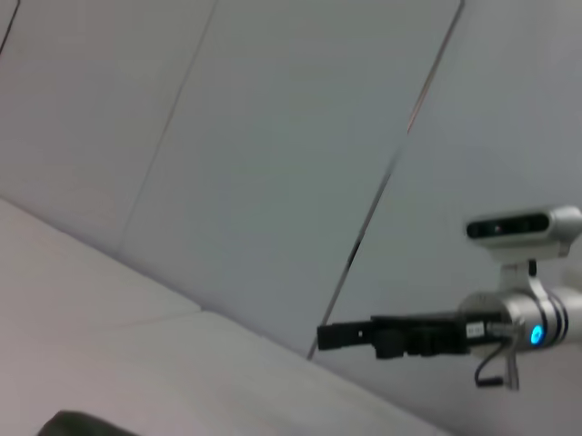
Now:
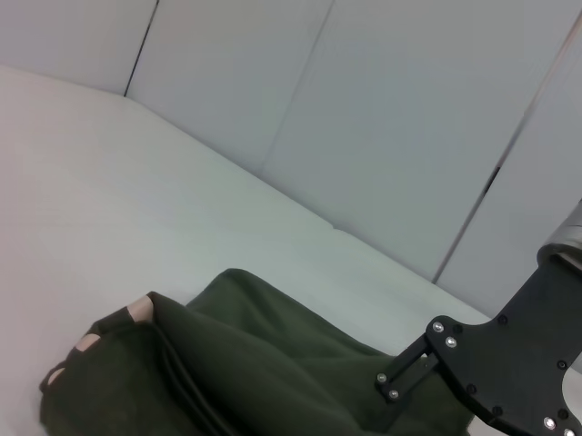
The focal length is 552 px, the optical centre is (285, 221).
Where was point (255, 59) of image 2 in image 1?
[105, 132]
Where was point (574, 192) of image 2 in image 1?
[430, 261]
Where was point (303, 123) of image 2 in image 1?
[161, 198]
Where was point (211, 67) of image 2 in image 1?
[55, 141]
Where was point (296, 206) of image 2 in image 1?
[159, 289]
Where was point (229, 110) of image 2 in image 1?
[78, 186]
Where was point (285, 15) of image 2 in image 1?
[134, 88]
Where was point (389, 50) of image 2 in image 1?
[245, 124]
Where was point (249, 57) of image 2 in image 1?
[98, 130]
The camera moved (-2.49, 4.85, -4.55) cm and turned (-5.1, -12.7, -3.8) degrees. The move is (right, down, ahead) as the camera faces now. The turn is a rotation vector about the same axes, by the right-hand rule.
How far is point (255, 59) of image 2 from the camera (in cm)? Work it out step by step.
Same point in image 1: (105, 132)
Lens distortion: small
Corrected for the turn = (105, 132) rotated by (5.1, 12.7, 3.8) degrees = (239, 78)
Shift in y = 78 - 59 = 19 px
Pixels from centre = 78 - 221 = -143 px
Depth = (focal length × move down - pixels from centre × move ahead) / shift = (552 × 4.85 - (-143) × (-4.55)) / 19 = (2677.2 - 650.65) / 19 = 2026.55 / 19 = 106.7 cm
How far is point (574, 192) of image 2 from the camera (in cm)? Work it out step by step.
Same point in image 1: (430, 261)
Lens distortion: small
Corrected for the turn = (430, 261) rotated by (5.1, 12.7, 3.8) degrees = (569, 228)
Shift in y = 228 - 192 = 36 px
Pixels from centre = 228 - 221 = 7 px
Depth = (focal length × move down - pixels from centre × move ahead) / shift = (552 × 4.85 - 7 × (-4.55)) / 36 = (2677.2 - (-31.85)) / 36 = 2709.05 / 36 = 75.3 cm
